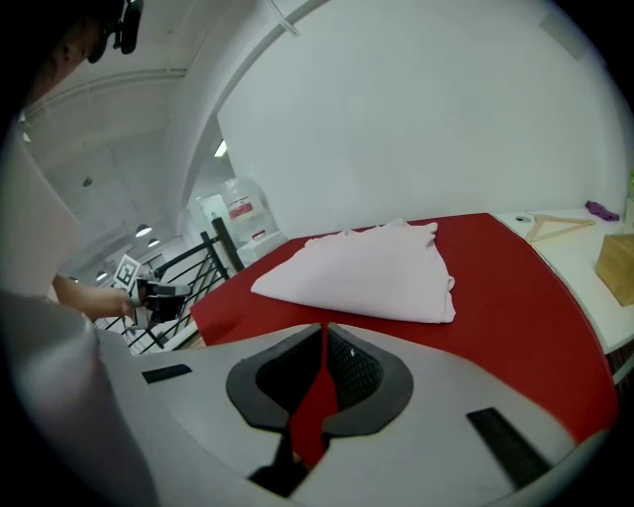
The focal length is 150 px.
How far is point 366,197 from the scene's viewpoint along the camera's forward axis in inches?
27.21

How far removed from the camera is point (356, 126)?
551 millimetres

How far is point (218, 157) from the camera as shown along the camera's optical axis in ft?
10.032

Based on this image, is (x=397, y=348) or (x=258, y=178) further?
(x=258, y=178)

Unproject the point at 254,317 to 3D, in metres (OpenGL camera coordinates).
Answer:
(-0.182, -0.174, -0.352)

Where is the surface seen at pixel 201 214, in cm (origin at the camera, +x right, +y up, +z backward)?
(-330.0, 99.6, -332.2)

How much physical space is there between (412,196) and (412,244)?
333 millimetres

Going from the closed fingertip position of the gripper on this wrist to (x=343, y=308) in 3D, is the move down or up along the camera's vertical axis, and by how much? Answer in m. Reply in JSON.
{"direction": "down", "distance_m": 0.059}

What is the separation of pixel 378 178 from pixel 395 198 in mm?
118

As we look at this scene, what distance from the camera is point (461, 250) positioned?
1.017 ft

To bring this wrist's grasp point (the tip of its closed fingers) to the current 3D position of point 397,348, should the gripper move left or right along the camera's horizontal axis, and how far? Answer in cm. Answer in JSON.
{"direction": "right", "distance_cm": 4.7}

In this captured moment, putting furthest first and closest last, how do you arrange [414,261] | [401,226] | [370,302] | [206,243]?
[206,243] → [401,226] → [414,261] → [370,302]

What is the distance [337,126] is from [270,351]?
32.96 inches

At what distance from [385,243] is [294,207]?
2.203ft

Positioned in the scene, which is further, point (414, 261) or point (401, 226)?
point (401, 226)

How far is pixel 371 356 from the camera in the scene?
0.207 ft

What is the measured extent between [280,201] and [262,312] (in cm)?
82.1

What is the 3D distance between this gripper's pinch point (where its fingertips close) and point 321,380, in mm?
139

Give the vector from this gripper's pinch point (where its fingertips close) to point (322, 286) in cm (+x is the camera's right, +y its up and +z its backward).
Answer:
(0.4, -3.5, -25.7)

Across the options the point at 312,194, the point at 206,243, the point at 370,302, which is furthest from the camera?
the point at 206,243

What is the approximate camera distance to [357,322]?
243 millimetres

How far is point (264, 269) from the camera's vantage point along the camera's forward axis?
0.670 metres

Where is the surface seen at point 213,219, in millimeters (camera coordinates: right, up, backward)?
(-1700, 492, -1976)

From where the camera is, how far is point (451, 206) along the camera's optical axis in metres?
0.502

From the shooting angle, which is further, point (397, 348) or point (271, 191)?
point (271, 191)

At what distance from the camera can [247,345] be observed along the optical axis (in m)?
0.066

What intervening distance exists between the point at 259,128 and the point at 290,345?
1.216 m
